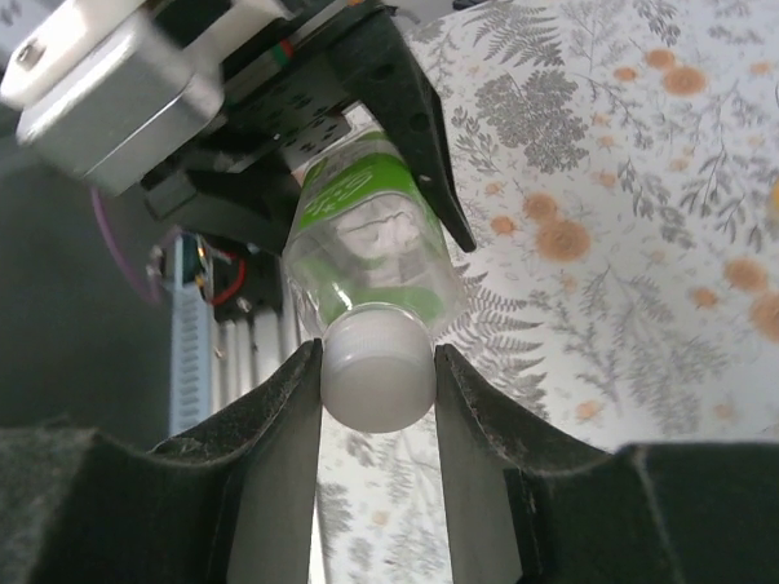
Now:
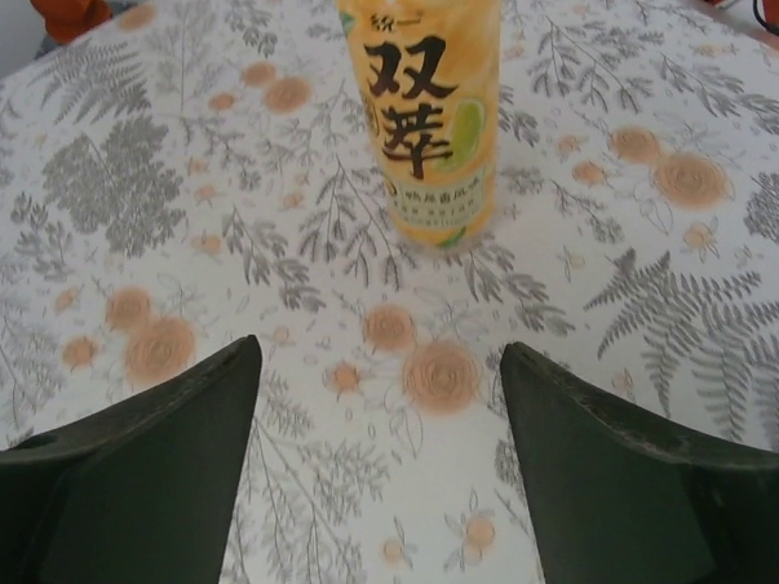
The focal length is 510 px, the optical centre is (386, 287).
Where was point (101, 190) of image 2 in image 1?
[521, 119]
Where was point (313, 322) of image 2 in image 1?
[683, 255]
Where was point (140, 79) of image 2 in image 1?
[555, 40]
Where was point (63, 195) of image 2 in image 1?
[492, 115]
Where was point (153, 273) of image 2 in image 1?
[560, 188]
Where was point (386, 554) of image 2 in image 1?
[718, 411]
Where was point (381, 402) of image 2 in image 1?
[731, 321]
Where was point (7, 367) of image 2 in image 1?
hidden
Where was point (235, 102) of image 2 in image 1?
[637, 77]
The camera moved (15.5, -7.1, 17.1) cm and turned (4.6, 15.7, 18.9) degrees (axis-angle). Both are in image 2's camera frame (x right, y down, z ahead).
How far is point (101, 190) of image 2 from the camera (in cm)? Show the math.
Same point in image 1: (521, 119)
Lens distortion: small
With the camera's turn undone = (521, 119) rotated by (-4.6, -15.7, -18.9) degrees = (327, 155)
Shift in x = 327 - 101 = 226 px
Pixels from centre = 327 - 386 = -59 px
Depth = (focal length × move right - pixels from centre × move ahead) / shift = (510 × 15.5 - (-59) × 17.1) / 226 = (7905 - (-1008.9)) / 226 = 8913.9 / 226 = 39.4 cm
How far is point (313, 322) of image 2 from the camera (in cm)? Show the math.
Same point in image 1: (683, 255)
Lens distortion: small
With the camera's turn undone = (683, 255) rotated by (-4.6, -15.7, -18.9) degrees = (502, 234)
Shift in x = 502 - 313 = 189 px
Pixels from centre = 502 - 386 = 116 px
Depth = (focal length × move right - pixels from centre × move ahead) / shift = (510 × 15.5 - 116 × 17.1) / 189 = (7905 - 1983.6) / 189 = 5921.4 / 189 = 31.3 cm
